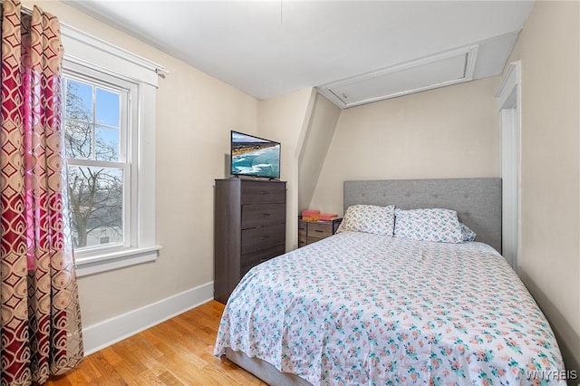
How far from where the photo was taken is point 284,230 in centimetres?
290

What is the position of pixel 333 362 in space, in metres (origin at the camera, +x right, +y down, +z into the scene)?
(0.20, 0.79, 1.12)

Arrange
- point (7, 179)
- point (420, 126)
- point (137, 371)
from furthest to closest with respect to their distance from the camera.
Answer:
point (420, 126) > point (137, 371) > point (7, 179)

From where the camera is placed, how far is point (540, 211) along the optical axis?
1428 mm

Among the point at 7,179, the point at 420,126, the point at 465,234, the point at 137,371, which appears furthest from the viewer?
the point at 420,126

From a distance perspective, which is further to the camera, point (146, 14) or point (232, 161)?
point (232, 161)

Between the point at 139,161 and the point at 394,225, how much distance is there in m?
2.57

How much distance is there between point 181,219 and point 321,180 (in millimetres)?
2043

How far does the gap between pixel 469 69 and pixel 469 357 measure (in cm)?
259

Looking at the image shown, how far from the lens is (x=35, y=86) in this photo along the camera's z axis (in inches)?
54.2

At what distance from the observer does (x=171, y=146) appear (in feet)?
7.28

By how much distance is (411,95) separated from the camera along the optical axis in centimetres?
296

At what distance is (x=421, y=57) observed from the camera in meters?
2.17

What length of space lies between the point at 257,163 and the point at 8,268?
196 centimetres

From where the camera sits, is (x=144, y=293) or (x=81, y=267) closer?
(x=81, y=267)

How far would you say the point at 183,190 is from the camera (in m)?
2.32

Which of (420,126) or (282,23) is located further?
(420,126)

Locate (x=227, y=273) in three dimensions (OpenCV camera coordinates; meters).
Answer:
(-0.63, 0.81, 2.44)

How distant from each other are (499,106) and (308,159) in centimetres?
209

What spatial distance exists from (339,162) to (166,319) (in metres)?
2.73

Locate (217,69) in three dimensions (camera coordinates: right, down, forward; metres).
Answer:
(-0.73, -1.24, 2.42)

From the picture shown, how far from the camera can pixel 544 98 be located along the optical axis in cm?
138

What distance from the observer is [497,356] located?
2.71ft
